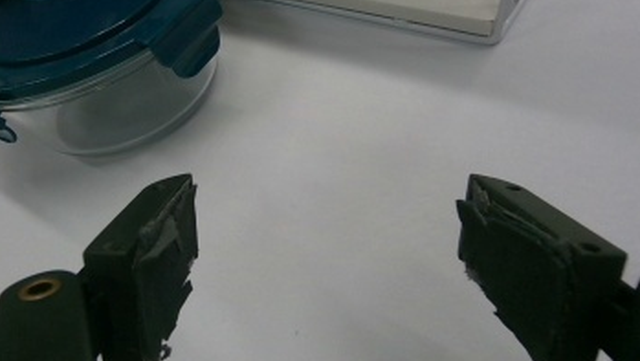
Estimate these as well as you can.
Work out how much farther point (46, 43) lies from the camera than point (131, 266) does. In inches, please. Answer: 4.5 inches
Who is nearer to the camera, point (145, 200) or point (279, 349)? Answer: point (145, 200)
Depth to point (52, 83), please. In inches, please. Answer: 6.5 inches
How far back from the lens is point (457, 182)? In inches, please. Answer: 7.3 inches
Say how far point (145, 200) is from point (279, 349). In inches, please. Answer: 3.6 inches
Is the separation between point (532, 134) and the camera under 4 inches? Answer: no
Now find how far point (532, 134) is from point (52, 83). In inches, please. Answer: 8.7 inches
